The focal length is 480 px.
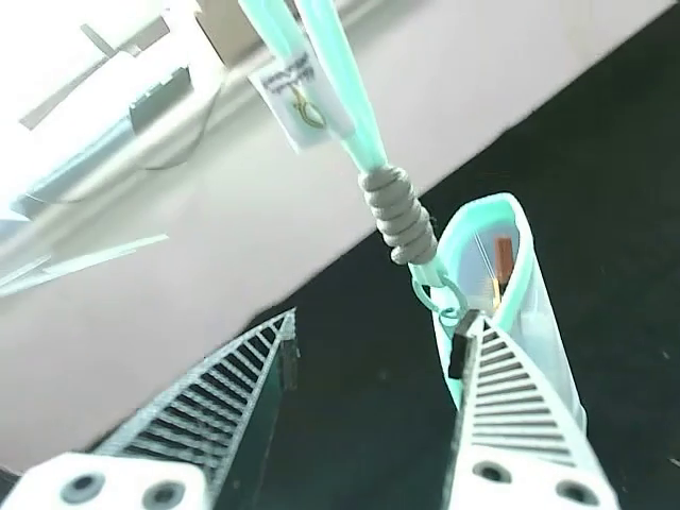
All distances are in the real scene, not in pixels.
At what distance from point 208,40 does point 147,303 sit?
346mm

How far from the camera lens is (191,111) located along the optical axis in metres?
0.57

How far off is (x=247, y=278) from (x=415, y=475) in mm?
372

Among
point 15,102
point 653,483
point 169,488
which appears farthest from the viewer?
point 15,102

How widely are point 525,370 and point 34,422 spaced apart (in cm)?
79.7

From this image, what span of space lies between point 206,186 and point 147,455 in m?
0.55

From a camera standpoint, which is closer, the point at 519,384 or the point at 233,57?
the point at 519,384

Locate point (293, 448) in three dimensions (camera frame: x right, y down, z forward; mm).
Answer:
(-47, 197, 488)

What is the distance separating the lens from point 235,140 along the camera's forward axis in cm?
58.9

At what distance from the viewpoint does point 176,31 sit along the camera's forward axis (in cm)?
59.3

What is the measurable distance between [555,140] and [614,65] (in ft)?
0.47

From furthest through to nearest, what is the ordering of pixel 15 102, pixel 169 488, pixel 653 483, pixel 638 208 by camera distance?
pixel 15 102 → pixel 638 208 → pixel 653 483 → pixel 169 488

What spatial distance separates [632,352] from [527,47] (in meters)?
0.45

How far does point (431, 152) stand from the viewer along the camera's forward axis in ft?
2.26

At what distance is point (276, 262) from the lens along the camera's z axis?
2.229 feet

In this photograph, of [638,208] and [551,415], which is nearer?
[551,415]

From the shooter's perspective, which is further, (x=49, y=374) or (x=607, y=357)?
(x=49, y=374)

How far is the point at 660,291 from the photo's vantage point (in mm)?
398

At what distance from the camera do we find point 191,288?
2.168ft

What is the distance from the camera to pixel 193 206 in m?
0.61

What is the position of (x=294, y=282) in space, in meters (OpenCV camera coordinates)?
(-0.066, 0.040, 0.697)

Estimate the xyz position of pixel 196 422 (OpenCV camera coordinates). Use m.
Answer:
(-0.028, 0.032, 0.093)

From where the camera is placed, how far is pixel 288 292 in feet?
2.19
